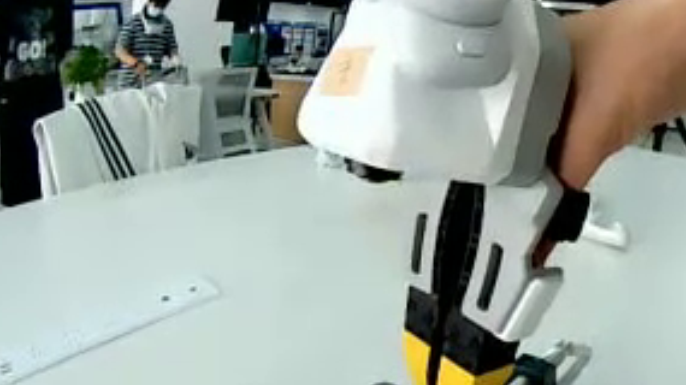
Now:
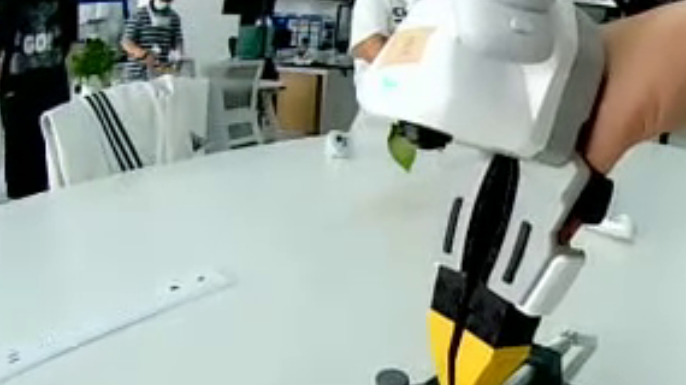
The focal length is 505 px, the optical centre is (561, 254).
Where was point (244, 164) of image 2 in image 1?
[236, 173]
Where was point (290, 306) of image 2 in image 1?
[281, 317]
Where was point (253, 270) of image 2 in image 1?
[245, 280]
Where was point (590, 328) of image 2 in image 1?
[584, 338]
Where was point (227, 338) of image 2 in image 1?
[219, 349]
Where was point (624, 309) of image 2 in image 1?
[618, 317]
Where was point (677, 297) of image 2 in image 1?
[671, 304]
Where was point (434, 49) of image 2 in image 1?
moved
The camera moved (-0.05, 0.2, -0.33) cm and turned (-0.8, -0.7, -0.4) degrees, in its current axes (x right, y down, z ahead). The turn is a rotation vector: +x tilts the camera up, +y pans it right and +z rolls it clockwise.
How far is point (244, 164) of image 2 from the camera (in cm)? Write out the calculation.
Match in image 1: (236, 173)
Lens distortion: too large to triangulate
Depth ≈ 80.0 cm
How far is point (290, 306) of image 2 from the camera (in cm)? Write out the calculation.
Match in image 1: (281, 317)
Lens distortion: too large to triangulate
Depth ≈ 40.7 cm
